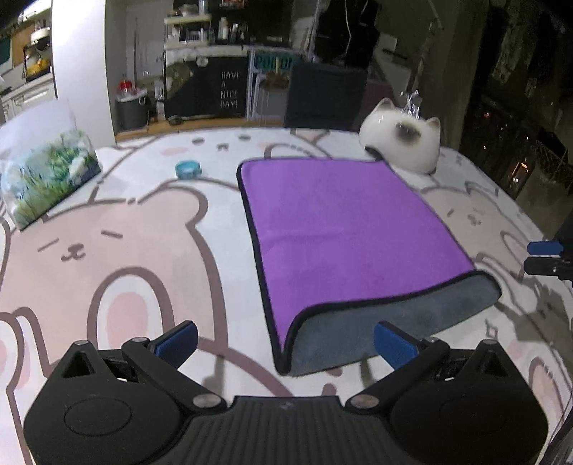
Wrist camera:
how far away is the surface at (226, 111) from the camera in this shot 176.9 cm from the camera.
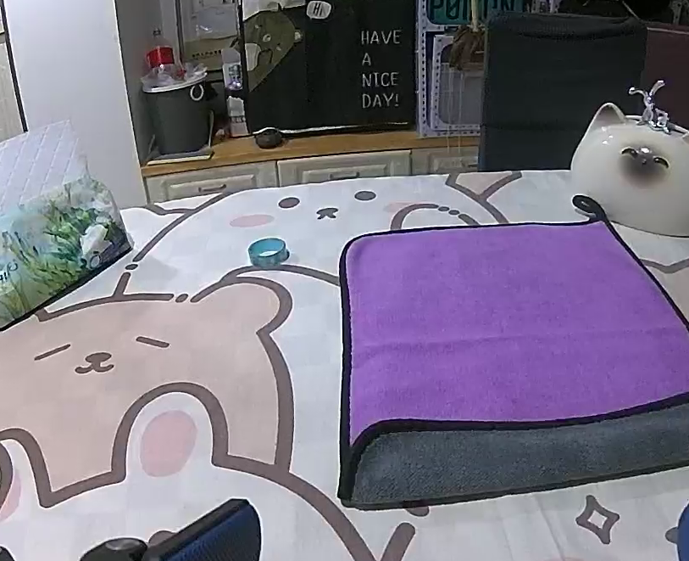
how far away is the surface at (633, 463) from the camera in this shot 36.4 cm from the camera.
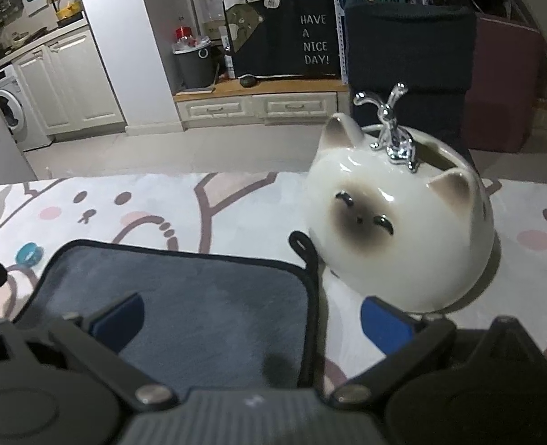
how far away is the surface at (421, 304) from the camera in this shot 23.5 cm from the camera.
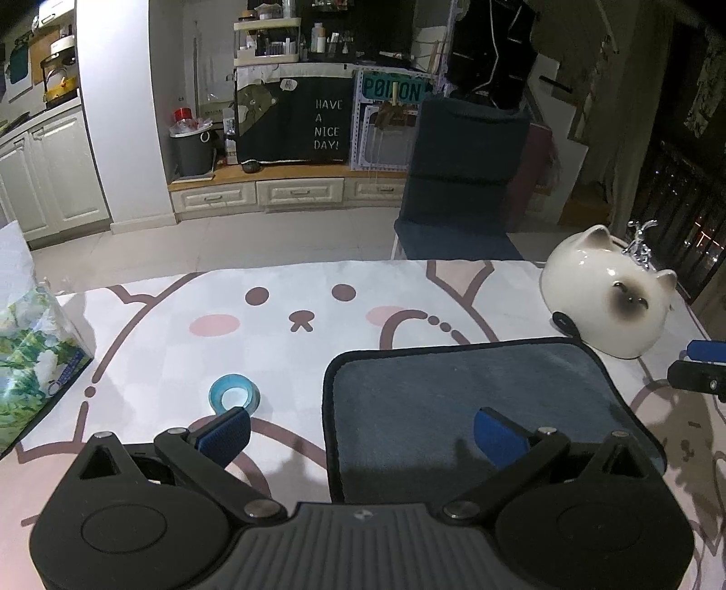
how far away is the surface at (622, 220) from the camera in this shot 208.5 cm from the camera.
